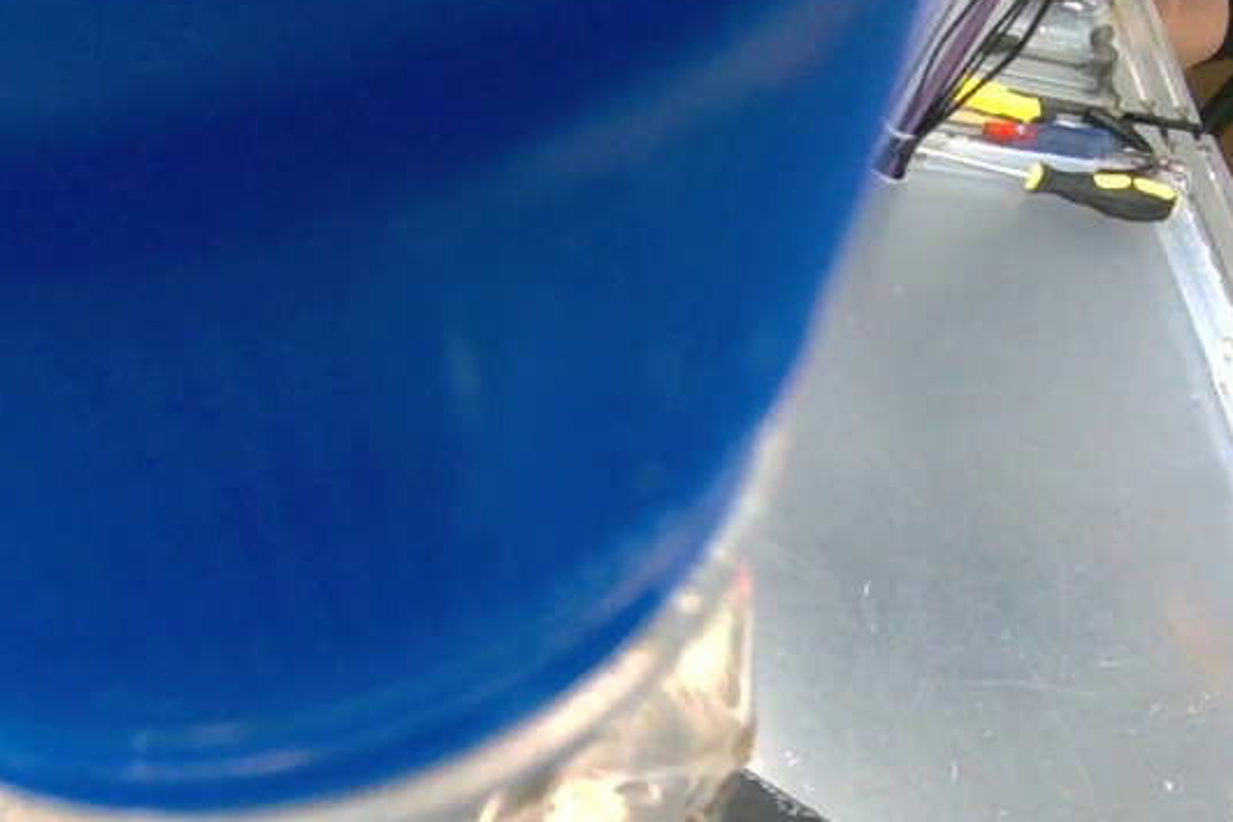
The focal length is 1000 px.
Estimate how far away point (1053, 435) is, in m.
0.636
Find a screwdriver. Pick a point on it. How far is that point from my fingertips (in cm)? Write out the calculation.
Where the fingertips would meet: at (425, 676), depth ≈ 14.8 cm
Screwdriver: at (1136, 198), depth ≈ 73.6 cm
Forward = object depth - fingertip depth = 73.6 - 14.8 = 58.8 cm
Right of the fingertips ≈ 49.9 cm
Down from the fingertips ≈ -25.6 cm
Straight-line distance = √(forward² + right² + down²) = √(58.8² + 49.9² + (-25.6)²) = 81.3 cm
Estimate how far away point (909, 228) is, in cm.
70.6
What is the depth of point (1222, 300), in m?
0.718
